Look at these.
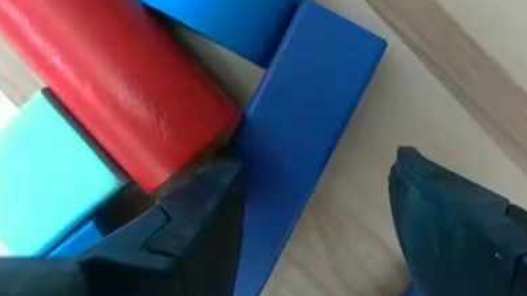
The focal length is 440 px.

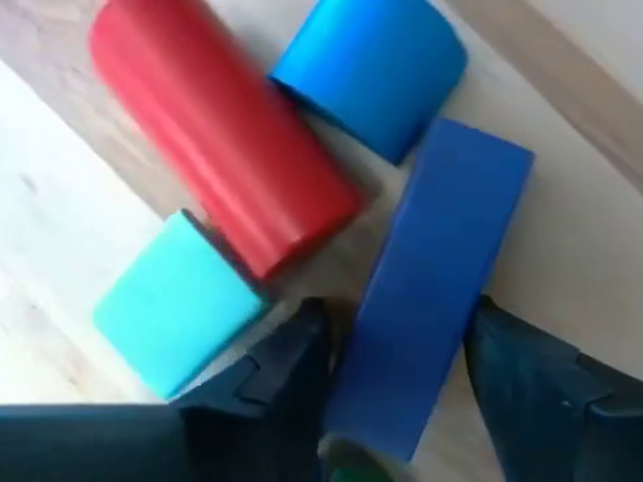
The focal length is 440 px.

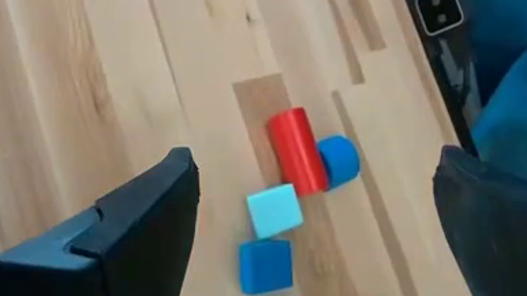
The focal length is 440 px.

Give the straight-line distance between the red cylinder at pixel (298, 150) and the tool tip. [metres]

0.208 meters.

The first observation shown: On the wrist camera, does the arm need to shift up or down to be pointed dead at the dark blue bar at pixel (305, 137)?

Up.

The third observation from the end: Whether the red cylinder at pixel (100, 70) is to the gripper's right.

No.

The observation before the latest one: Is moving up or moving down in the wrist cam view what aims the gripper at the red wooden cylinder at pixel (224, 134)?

Up.

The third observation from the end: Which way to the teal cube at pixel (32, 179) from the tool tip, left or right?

Left.

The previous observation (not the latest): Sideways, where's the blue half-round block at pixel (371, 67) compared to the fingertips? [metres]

Left 0.007 meters.

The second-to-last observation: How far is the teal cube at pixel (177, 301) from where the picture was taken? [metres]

0.097 meters.

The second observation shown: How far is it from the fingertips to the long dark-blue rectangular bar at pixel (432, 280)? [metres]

0.021 meters.

